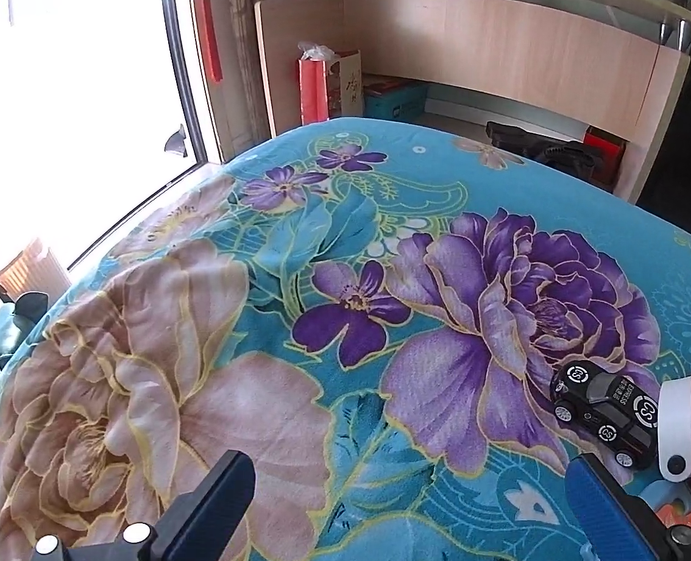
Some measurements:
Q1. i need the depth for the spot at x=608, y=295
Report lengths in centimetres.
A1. Maybe 21.4 cm.

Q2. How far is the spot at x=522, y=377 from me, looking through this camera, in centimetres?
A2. 17.9 cm or so.

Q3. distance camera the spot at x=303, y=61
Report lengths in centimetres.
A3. Around 114.2 cm.

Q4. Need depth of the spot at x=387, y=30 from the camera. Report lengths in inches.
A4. It's 50.0 in away.

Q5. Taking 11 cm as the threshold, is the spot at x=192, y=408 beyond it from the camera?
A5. Yes

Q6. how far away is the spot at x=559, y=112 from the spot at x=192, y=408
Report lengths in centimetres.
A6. roughly 139.9 cm

